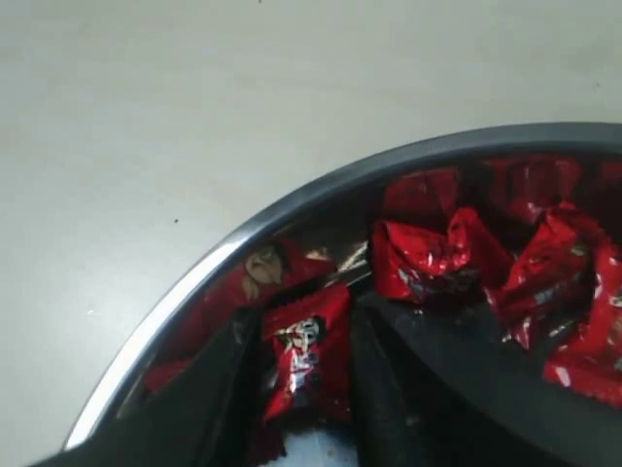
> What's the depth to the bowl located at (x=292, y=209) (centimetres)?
13.7cm.
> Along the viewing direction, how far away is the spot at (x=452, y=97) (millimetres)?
183mm.
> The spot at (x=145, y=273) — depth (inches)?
7.6in.
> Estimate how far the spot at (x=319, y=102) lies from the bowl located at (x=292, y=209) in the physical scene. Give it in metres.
0.083m.
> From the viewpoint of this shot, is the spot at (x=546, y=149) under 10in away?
Yes.
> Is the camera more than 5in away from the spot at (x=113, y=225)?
Yes.
